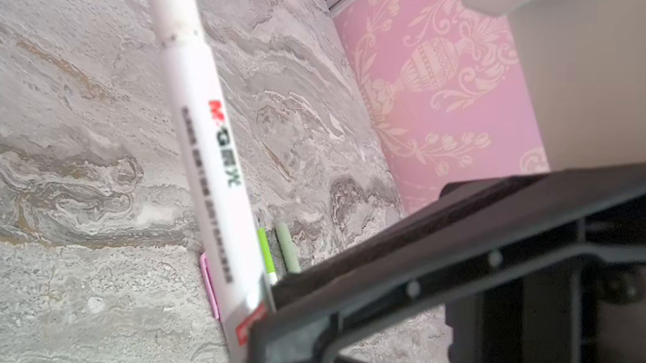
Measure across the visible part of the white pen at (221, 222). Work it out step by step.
Physical size: about 1.0 cm
Edge pixels: (199, 228), (252, 216)
Size in pixels = sqrt((252 - 199)^2 + (228 - 216)^2) = 54 px
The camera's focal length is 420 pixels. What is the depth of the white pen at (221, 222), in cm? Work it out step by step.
Distance from the camera = focal length * physical size / size in pixels = 420 * 1.0 / 54 = 7.8 cm
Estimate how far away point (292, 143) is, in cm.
50.9
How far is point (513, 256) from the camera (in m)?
0.08
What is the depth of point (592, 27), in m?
0.09
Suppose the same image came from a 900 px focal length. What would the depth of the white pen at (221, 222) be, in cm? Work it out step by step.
Distance from the camera = focal length * physical size / size in pixels = 900 * 1.0 / 54 = 16.7 cm
